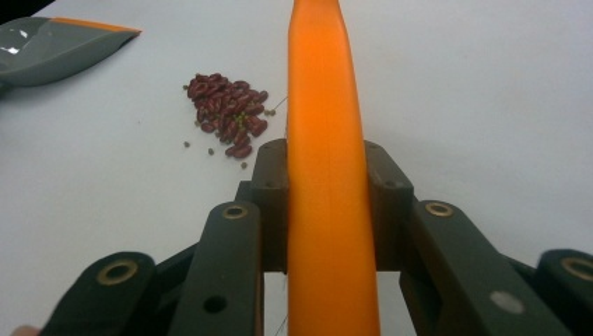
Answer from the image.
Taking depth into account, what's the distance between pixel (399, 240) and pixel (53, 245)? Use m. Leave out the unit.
0.249
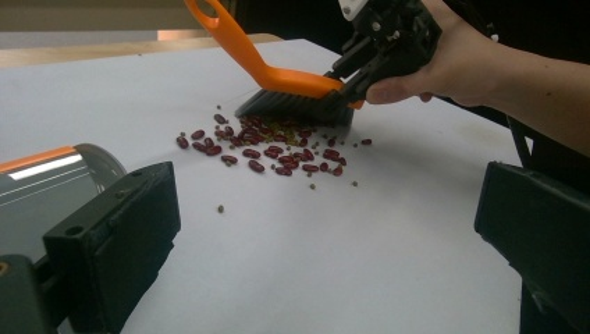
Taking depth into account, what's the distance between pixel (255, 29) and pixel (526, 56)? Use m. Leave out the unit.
1.368
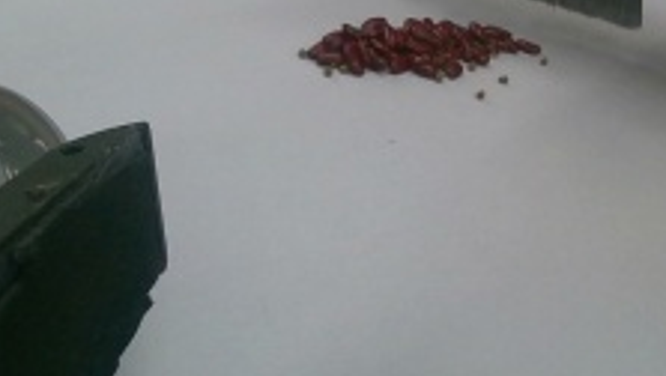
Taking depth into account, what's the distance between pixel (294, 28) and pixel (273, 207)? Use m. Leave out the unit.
0.137
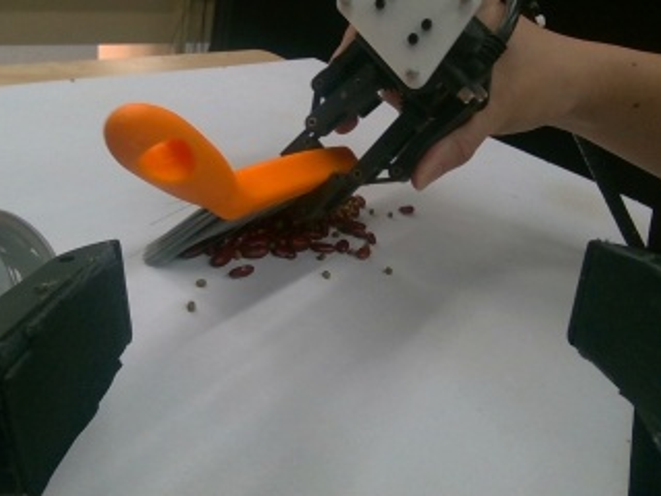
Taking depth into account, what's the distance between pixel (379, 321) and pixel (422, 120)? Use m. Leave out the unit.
0.111
